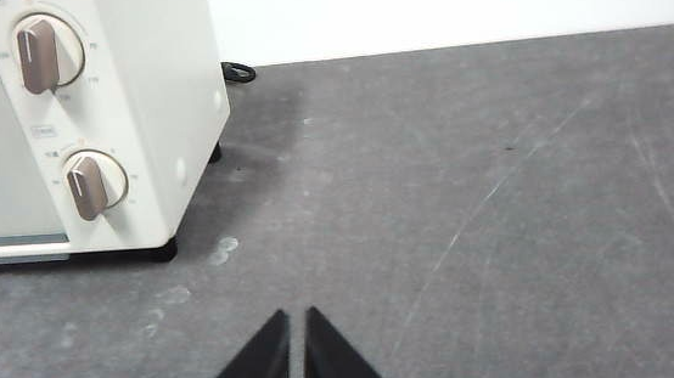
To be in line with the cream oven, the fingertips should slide 0.12 metres left.
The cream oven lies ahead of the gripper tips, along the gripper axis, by 0.18 metres.
